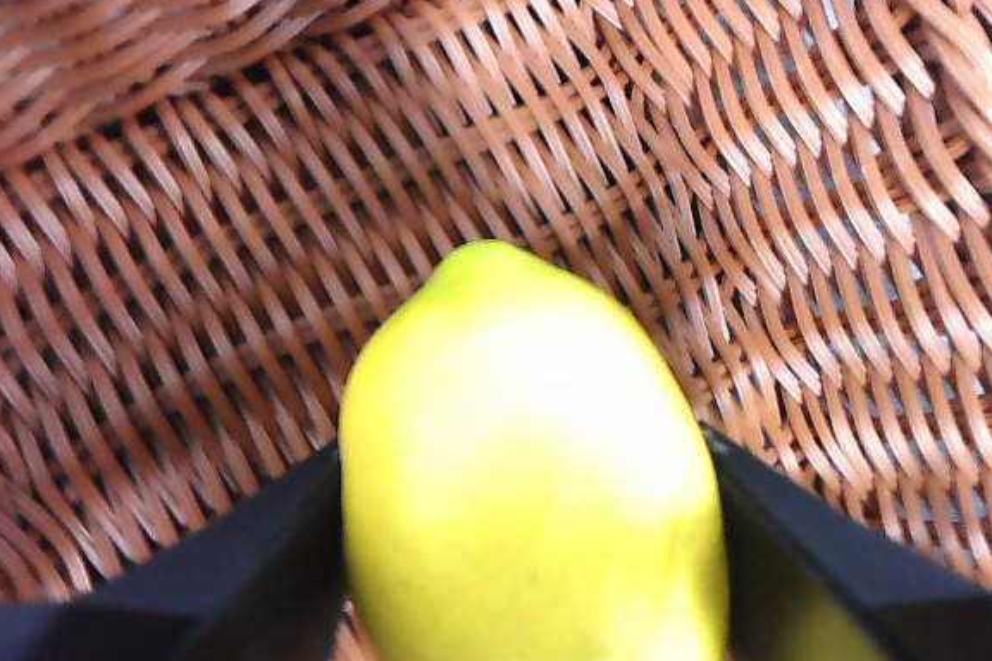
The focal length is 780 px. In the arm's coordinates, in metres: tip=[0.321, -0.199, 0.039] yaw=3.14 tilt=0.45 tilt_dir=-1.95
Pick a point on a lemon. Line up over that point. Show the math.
Lemon: pixel (536, 479)
Going straight down, the gripper lands at: (529, 449)
Error right in the picture: about -0.006 m
Error up in the picture: about 0.003 m
Picture right, in the arm's axes = (cos(yaw), sin(yaw)) = (cos(3.14), sin(3.14)) = (-1.000, 0.002)
Picture up, in the arm's axes = (-sin(yaw), cos(yaw)) = (-0.002, -1.000)
Move = error right * picture right + error up * picture up = -0.006 * (-1.000, 0.002) + 0.003 * (-0.002, -1.000) = (0.006, -0.003) m
New position = tip + move = (0.321, -0.199) + (0.006, -0.003) = (0.327, -0.202) m
Distance to move = sqrt(0.006^2 + (-0.003)^2) = 0.007 m
Lined up to begin with (within 0.02 m)? 0.007 < 0.02, so yes
